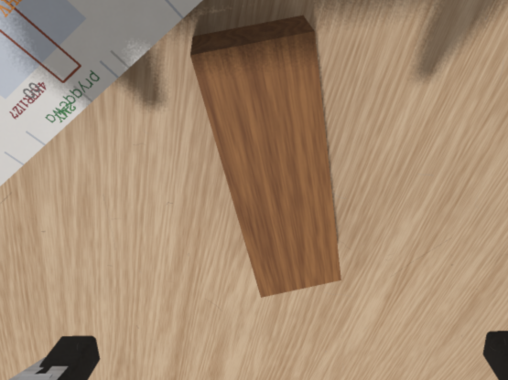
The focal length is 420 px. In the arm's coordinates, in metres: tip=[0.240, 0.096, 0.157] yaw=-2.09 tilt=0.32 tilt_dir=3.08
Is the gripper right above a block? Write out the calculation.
Block: at (273, 148)
Where the gripper would land: (262, 176)
Offset right in the image ~ 0.004 m
Offset up in the image ~ 0.011 m
Image right, in the arm's axes = (cos(yaw), sin(yaw)) = (cos(-2.09), sin(-2.09)) = (-0.496, -0.868)
Image up, in the arm's axes = (-sin(yaw), cos(yaw)) = (0.868, -0.496)
Move = offset right * image right + offset up * image up = 0.004 * (-0.496, -0.868) + 0.011 * (0.868, -0.496) = (0.008, -0.009) m
New position = tip + move = (0.240, 0.096) + (0.008, -0.009) = (0.248, 0.087) m
Distance to move = sqrt(0.008**2 + (-0.009)**2) = 0.012 m
Lined up (within 0.02 m)? 0.012 < 0.02, so yes
